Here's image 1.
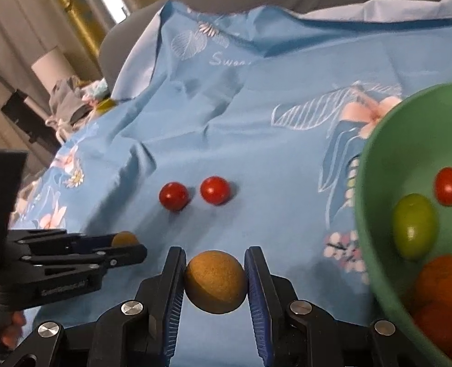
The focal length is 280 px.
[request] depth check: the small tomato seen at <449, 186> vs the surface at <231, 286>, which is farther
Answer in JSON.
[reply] {"value": "small tomato seen at <449, 186>"}
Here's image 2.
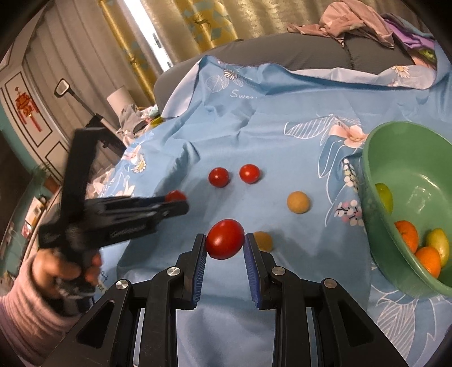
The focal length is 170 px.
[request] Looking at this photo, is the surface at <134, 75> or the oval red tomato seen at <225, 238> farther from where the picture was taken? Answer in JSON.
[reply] {"value": "surface at <134, 75>"}
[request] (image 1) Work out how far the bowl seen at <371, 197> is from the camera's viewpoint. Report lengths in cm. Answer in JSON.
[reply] {"value_cm": 14.7}
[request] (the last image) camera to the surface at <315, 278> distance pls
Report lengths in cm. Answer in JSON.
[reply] {"value_cm": 13.2}
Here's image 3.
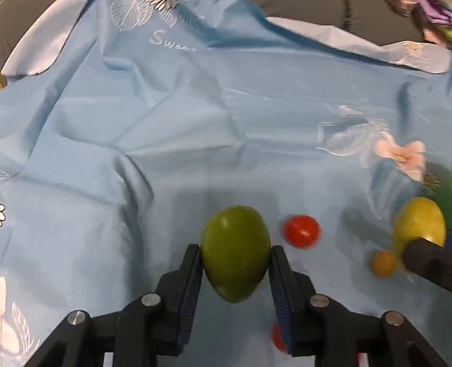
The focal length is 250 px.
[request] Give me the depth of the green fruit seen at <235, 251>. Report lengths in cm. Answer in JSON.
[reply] {"value_cm": 10.2}
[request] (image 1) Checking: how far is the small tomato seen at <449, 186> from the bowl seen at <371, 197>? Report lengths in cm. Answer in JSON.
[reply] {"value_cm": 8.4}
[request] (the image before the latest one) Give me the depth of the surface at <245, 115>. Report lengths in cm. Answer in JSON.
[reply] {"value_cm": 36.7}
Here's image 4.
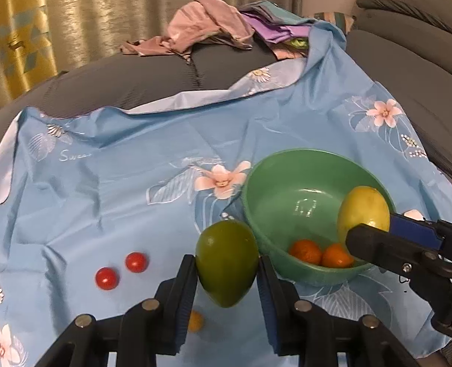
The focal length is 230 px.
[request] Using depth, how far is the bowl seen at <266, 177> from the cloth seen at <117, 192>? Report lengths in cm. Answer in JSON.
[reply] {"value_cm": 25.5}
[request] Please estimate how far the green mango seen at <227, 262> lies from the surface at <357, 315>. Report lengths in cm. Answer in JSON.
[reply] {"value_cm": 22.9}
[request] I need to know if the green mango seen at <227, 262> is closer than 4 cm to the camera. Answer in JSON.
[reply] {"value": false}
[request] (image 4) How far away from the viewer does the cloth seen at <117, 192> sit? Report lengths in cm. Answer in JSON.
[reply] {"value_cm": 37.1}
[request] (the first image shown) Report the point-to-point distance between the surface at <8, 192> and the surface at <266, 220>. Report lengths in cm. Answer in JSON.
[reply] {"value_cm": 20.1}
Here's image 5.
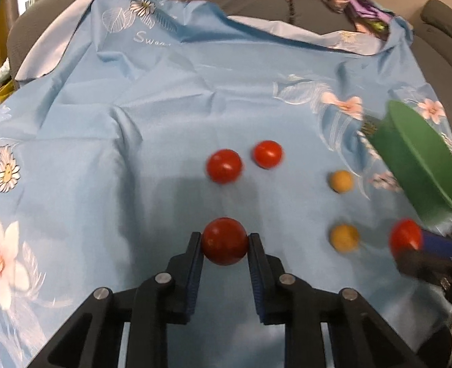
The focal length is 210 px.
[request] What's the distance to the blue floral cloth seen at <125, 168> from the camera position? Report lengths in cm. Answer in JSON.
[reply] {"value_cm": 15.7}
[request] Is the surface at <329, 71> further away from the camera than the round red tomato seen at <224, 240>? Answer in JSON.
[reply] {"value": true}
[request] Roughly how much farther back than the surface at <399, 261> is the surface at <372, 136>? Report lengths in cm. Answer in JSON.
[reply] {"value_cm": 15.6}
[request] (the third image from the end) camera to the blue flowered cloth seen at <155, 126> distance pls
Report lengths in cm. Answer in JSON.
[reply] {"value_cm": 23.9}
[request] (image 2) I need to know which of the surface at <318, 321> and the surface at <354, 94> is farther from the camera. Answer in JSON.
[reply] {"value": "surface at <354, 94>"}
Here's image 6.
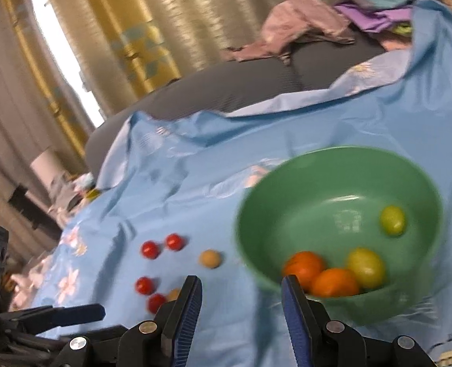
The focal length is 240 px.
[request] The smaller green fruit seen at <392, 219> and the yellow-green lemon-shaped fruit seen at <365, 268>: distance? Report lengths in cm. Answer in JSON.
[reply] {"value_cm": 7.2}
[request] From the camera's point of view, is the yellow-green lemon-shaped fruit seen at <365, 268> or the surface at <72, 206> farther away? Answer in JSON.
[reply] {"value": "surface at <72, 206>"}
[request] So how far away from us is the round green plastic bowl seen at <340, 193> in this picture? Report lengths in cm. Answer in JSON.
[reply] {"value_cm": 29.2}
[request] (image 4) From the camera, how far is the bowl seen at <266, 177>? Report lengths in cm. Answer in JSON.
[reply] {"value_cm": 32.7}
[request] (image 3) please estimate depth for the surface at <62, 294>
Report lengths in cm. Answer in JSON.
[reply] {"value_cm": 15.2}
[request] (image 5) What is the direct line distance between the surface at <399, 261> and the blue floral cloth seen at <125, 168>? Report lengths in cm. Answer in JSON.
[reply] {"value_cm": 20.7}
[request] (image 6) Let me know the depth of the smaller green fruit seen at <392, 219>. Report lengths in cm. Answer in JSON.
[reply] {"value_cm": 21.4}
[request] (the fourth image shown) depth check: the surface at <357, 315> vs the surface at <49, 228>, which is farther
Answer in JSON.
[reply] {"value": "surface at <49, 228>"}
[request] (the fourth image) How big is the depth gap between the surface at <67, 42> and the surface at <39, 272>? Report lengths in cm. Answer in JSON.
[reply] {"value_cm": 40.0}
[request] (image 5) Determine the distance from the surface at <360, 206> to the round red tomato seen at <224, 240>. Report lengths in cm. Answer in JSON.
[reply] {"value_cm": 17.7}
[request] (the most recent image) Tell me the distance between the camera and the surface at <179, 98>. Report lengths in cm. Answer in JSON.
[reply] {"value_cm": 68.3}
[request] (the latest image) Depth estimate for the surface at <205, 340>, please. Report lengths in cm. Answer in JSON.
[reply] {"value_cm": 20.3}
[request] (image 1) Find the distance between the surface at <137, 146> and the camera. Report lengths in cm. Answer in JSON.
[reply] {"value_cm": 37.8}
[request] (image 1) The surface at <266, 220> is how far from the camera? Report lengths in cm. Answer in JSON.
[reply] {"value_cm": 24.1}
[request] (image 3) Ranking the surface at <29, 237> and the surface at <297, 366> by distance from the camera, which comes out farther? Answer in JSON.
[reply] {"value": "surface at <29, 237>"}
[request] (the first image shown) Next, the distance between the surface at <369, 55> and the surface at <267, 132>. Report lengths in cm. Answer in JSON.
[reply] {"value_cm": 22.9}
